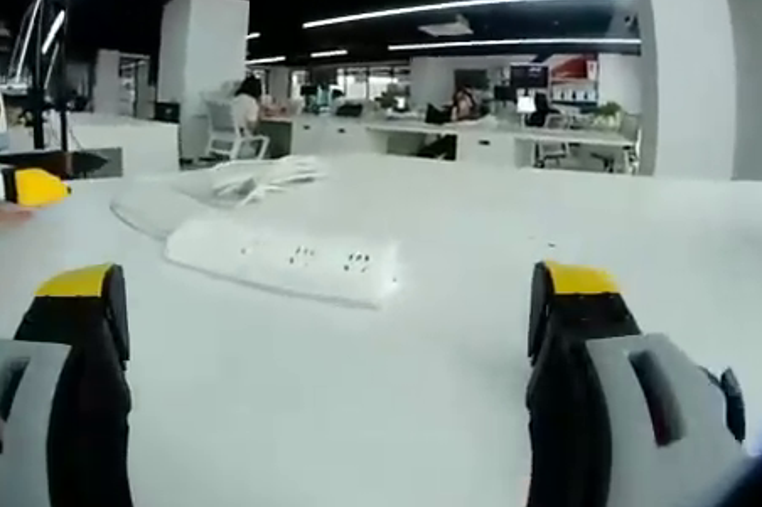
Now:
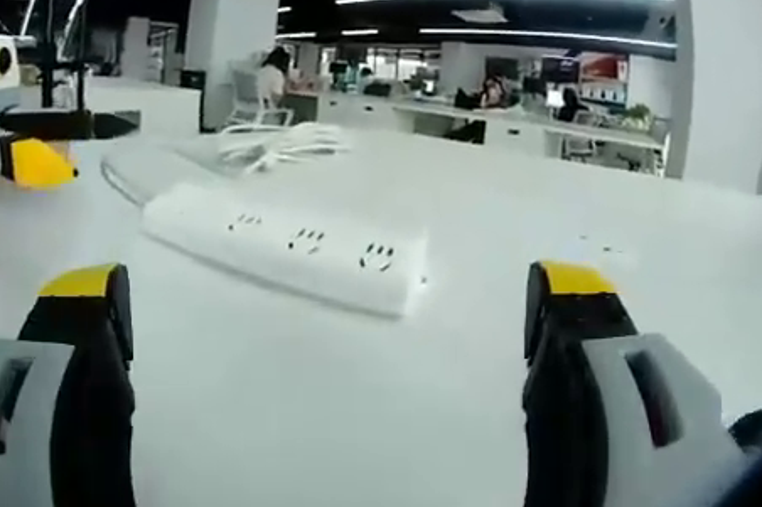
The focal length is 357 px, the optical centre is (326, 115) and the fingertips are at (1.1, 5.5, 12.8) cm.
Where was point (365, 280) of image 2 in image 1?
[350, 282]
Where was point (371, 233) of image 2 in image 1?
[352, 247]
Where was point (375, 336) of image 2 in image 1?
[358, 328]
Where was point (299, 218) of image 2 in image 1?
[294, 240]
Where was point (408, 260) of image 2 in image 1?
[381, 263]
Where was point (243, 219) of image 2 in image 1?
[244, 245]
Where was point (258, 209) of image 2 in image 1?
[254, 234]
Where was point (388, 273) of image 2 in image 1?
[366, 275]
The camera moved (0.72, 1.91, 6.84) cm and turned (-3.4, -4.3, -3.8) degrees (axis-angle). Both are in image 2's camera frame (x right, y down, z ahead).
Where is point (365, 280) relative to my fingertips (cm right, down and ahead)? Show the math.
In image 1: (350, 282)
Lens distortion: too large to triangulate
Estimated depth ≈ 18.4 cm
Right of the camera ≈ 2.2 cm
Down from the camera ≈ 9.3 cm
Offset = (right, down, depth) - fingertips = (2.2, 9.3, 18.4) - (1.1, 5.5, 12.8) = (1.1, 3.8, 5.6) cm
If I closed now, would that point be between the fingertips? no
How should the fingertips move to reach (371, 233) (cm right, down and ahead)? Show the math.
In image 1: (352, 247)
Lens distortion: small
With the camera's turn undone = (352, 247) rotated by (3.4, 4.3, 3.8) degrees = (370, 227)
Parallax in y = 227 - 233 = -6 px, too small to triangulate
Estimated depth ≈ 21.8 cm
Right of the camera ≈ 2.9 cm
Down from the camera ≈ 7.5 cm
Offset = (right, down, depth) - fingertips = (2.9, 7.5, 21.8) - (1.1, 5.5, 12.8) = (1.8, 2.0, 9.0) cm
If I closed now, would that point be between the fingertips? no
